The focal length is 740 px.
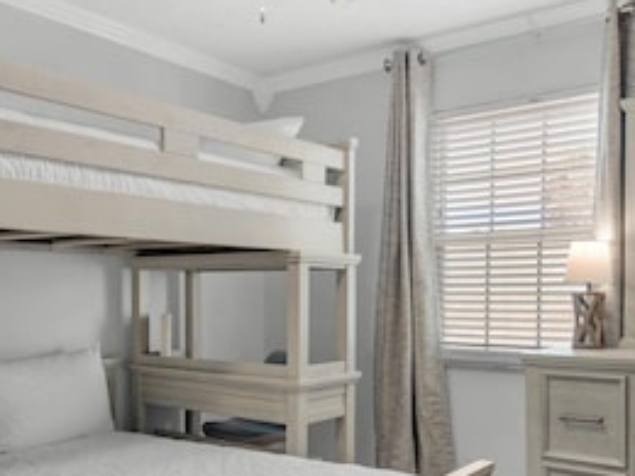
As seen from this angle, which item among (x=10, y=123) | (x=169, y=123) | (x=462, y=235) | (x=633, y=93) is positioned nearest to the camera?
(x=10, y=123)

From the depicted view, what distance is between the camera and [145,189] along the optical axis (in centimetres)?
251

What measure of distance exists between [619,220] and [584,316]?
0.46 m

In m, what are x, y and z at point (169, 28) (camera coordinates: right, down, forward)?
(-0.77, -1.07, 3.97)

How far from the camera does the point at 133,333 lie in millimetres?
3854

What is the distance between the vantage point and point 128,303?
3901 mm

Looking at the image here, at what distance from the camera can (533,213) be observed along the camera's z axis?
12.4ft

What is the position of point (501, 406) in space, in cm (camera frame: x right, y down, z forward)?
(96, 89, 378)

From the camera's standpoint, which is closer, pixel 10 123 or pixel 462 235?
pixel 10 123

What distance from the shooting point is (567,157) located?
146 inches

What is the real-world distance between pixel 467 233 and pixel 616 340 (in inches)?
40.1

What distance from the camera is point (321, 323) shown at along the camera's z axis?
4.44m

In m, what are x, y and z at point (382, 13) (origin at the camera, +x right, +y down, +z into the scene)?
(0.32, -1.09, 3.76)

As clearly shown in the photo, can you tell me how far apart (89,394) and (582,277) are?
2279 mm

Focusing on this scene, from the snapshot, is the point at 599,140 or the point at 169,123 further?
the point at 599,140

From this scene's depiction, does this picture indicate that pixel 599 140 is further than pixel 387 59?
No

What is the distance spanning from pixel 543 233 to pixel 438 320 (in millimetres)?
733

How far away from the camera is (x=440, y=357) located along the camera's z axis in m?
3.93

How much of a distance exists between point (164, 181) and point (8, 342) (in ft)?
4.50

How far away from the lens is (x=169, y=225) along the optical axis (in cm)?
253

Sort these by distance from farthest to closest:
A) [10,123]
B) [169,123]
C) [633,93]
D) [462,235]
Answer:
[462,235], [633,93], [169,123], [10,123]

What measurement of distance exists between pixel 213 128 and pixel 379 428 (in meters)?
2.03

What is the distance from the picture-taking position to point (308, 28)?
396 centimetres
